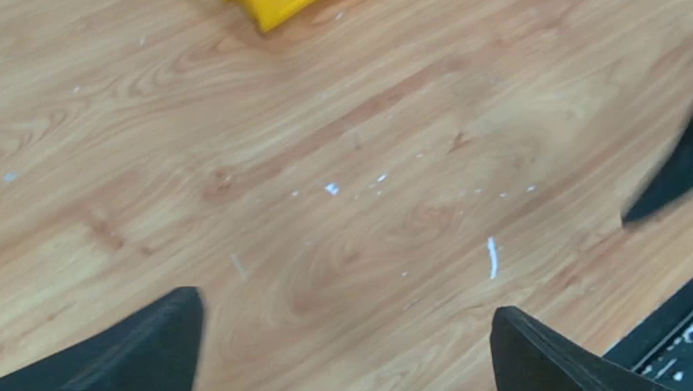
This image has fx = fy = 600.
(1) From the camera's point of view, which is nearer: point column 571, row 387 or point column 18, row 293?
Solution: point column 571, row 387
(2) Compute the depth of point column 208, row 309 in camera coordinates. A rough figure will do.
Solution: roughly 41 cm
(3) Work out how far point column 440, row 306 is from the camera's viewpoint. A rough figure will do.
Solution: roughly 44 cm
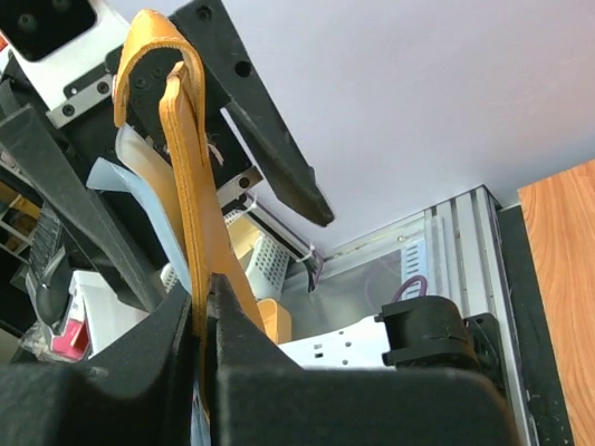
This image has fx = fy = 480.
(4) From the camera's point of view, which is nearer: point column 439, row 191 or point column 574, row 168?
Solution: point column 574, row 168
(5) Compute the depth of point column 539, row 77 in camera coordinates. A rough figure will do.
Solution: roughly 59 cm
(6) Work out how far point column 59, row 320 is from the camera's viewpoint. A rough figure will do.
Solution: roughly 54 cm
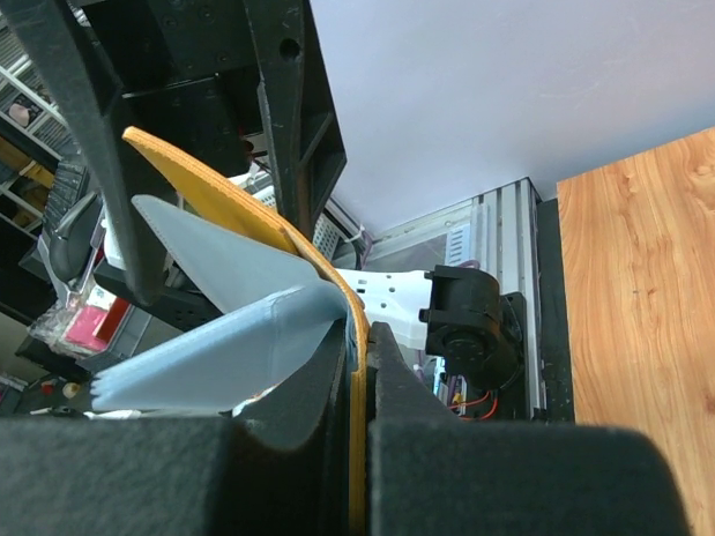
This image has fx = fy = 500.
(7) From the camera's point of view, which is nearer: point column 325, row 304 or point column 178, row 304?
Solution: point column 325, row 304
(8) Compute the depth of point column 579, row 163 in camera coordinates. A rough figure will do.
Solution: roughly 68 cm
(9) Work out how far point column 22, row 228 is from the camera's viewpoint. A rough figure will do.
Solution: roughly 408 cm
